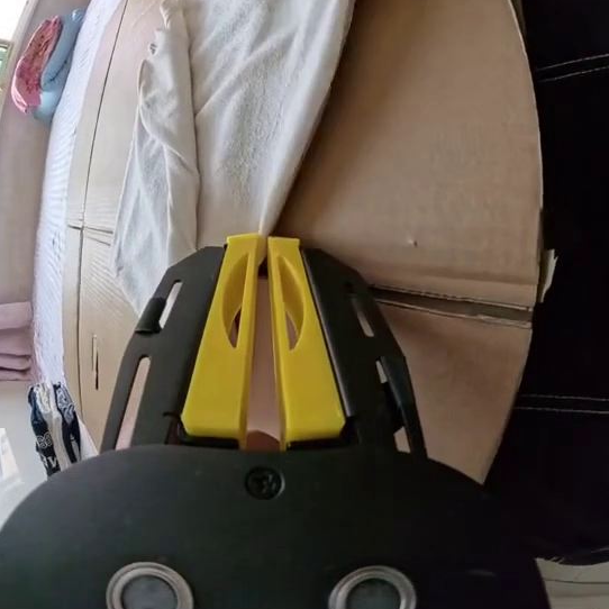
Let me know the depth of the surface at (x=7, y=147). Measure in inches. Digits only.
59.7
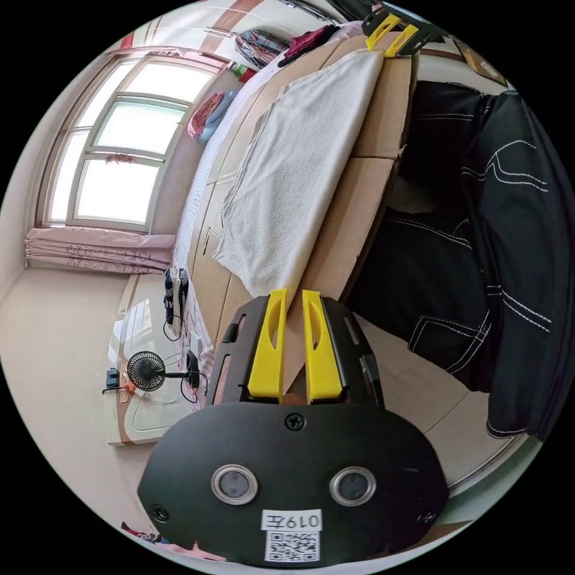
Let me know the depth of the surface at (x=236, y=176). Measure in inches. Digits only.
18.1
